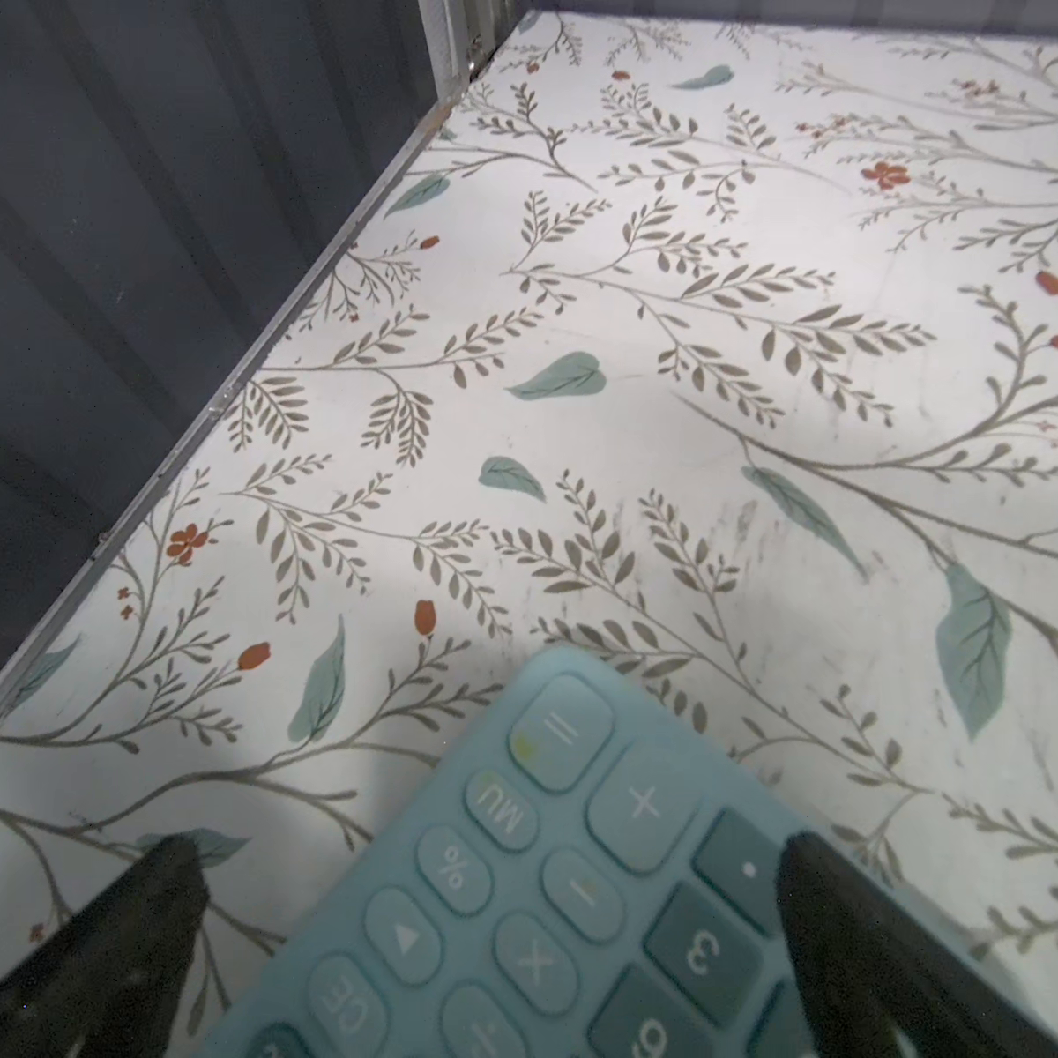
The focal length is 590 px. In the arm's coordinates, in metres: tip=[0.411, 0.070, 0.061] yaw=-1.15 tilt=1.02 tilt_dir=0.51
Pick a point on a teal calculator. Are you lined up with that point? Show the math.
Teal calculator: pixel (566, 760)
Where the gripper would land if lowered vertically: (506, 872)
Error right in the image ≈ 0.013 m
Error up in the image ≈ 0.021 m
Image right, in the arm's axes = (cos(yaw), sin(yaw)) = (cos(-1.15), sin(-1.15)) = (0.408, -0.913)
Image up, in the arm's axes = (-sin(yaw), cos(yaw)) = (0.913, 0.408)
Move = error right × image right + error up × image up = 0.013 × (0.408, -0.913) + 0.021 × (0.913, 0.408) = (0.024, -0.003) m
Target = tip + move = (0.411, 0.070) + (0.024, -0.003) = (0.435, 0.067) m
Length of the move = √(0.024² + (-0.003)²) = 0.024 m
Lined up (within 0.02 m)? 0.024 ≥ 0.02, so no
